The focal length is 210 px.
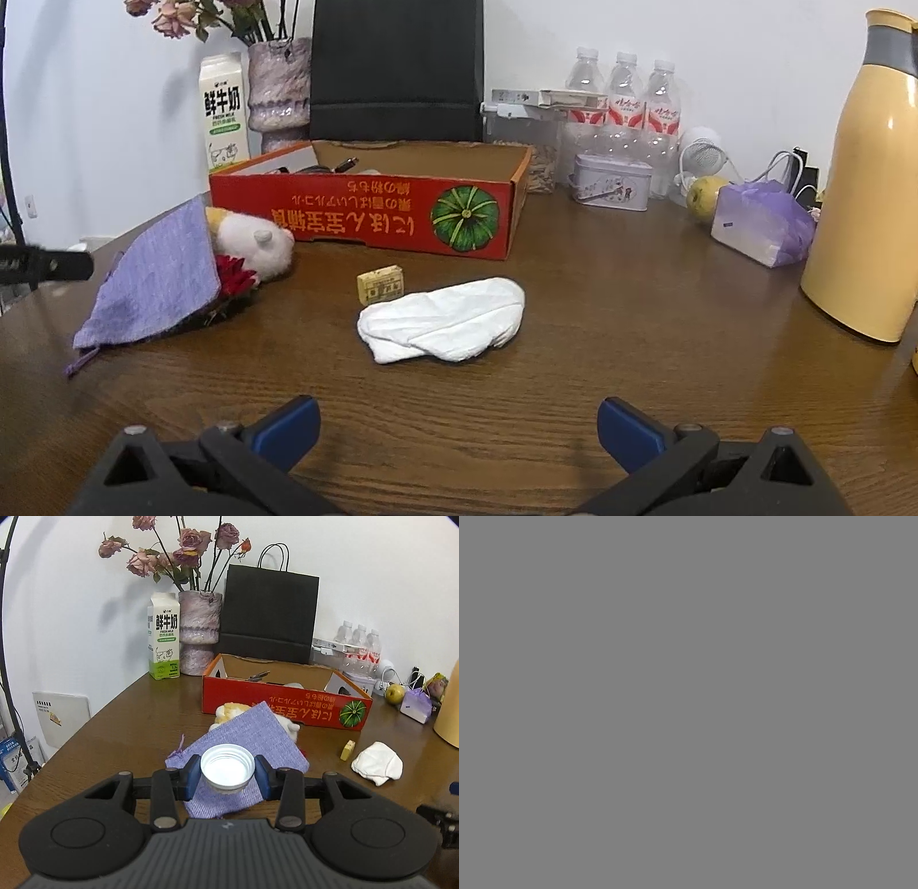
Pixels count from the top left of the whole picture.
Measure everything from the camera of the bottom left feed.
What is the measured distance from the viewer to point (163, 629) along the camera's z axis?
19.64 inches

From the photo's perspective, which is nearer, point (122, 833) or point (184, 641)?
point (122, 833)

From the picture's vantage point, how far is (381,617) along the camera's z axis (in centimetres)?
58.6

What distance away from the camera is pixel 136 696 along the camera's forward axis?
1.437 feet

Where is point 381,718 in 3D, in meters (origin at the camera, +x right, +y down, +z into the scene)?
(0.391, 0.028, 0.444)

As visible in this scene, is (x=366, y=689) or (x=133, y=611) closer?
(x=366, y=689)

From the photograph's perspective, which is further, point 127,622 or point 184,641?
point 127,622

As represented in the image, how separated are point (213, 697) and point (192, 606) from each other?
0.29 metres

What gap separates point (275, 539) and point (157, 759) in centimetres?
69.9

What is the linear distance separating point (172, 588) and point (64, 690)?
65.9cm

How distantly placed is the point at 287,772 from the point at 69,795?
0.761 ft

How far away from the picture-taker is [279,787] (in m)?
0.10

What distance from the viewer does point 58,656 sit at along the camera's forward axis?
2.281ft

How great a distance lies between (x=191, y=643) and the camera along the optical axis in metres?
0.55

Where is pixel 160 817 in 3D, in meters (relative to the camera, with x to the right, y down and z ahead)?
(-0.023, 0.037, 0.062)

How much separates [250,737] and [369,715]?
15.35 inches

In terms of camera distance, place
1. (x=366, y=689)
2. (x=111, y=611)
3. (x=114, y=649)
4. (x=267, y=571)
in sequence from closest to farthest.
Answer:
(x=267, y=571) → (x=366, y=689) → (x=111, y=611) → (x=114, y=649)

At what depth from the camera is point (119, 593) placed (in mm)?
603

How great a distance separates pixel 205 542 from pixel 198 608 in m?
0.18

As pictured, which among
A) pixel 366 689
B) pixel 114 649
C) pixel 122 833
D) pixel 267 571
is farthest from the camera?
pixel 114 649

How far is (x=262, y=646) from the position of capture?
55.7 centimetres

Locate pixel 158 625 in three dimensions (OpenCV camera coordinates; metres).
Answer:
(-0.175, -0.206, 0.488)

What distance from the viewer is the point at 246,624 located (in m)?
0.54
